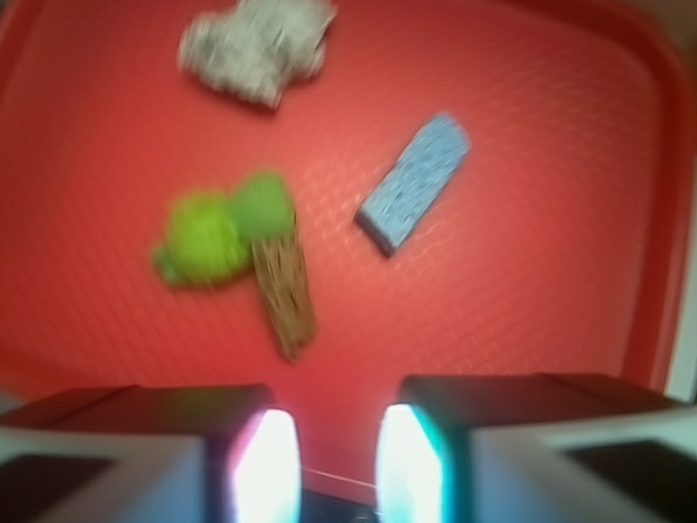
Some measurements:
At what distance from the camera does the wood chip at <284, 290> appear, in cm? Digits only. 18.7
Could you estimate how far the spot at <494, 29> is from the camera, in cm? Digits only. 22.6
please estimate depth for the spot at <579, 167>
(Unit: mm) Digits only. 222
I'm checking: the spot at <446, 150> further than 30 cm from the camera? no
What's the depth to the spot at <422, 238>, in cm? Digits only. 21.0
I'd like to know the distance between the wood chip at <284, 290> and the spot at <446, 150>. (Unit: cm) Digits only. 10.7
